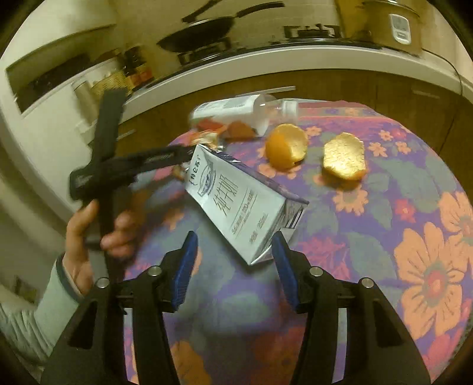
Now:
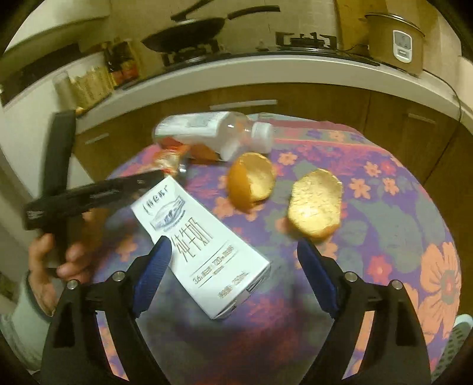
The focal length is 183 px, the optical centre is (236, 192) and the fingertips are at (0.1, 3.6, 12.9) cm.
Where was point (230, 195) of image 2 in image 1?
[270, 161]
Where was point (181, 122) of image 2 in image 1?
[218, 105]
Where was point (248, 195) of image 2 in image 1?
[289, 155]
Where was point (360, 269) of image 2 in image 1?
[388, 209]
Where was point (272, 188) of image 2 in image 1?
[306, 151]
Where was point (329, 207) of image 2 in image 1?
[355, 163]
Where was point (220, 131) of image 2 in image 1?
[255, 109]
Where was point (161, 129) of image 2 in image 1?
[199, 113]
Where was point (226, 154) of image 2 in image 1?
[261, 130]
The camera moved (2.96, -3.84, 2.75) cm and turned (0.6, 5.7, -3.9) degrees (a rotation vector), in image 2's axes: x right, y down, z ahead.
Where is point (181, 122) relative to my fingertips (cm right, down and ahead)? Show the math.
Same point in image 1: (218, 105)
Lens distortion: too large to triangulate
Depth by eye ~ 23.8 cm
Right of the camera ~ -7.7 cm
Down from the camera ~ -10.0 cm
Offset = (right, down, depth) - fingertips = (-7.7, -10.0, 23.8) - (0.1, 3.6, 12.9) = (-7.8, -13.6, 10.9) cm
Between the fingers? no
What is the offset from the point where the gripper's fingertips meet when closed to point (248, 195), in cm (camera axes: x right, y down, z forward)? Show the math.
Same point in image 1: (289, 155)
Lens distortion: too large to triangulate
Depth by eye ~ 17.3 cm
Right of the camera = (x - centre x) * depth / focal length = (248 - 236) * 17.3 / 183 = 1.1 cm
Down from the camera = (y - centre y) * depth / focal length = (195 - 192) * 17.3 / 183 = 0.3 cm
Offset = (right, down, depth) - fingertips = (1.1, 0.3, 17.3) - (0.1, 3.6, 12.9) = (1.0, -3.3, 4.4) cm
Between the fingers? no
